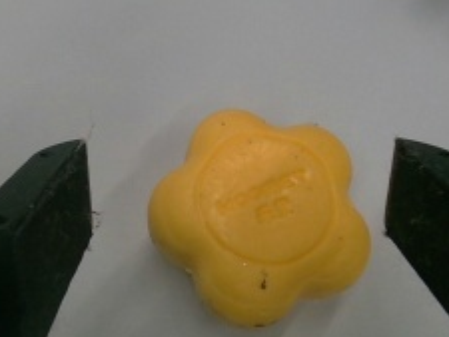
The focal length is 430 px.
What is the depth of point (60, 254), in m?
0.081
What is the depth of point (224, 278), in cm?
11.3
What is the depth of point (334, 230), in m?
0.118
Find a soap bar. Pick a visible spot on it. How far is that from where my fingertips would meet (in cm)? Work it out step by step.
Where the fingertips would meet: pixel (230, 170), depth ≈ 11.4 cm
Soap bar: pixel (256, 224), depth ≈ 11.8 cm
Forward = object depth − fingertip depth = 11.8 − 11.4 = 0.4 cm
Right of the fingertips ≈ 0.7 cm
Down from the fingertips ≈ 1.5 cm
Total distance = √(forward² + right² + down²) = √(0.4² + 0.7² + 1.5²) = 1.7 cm
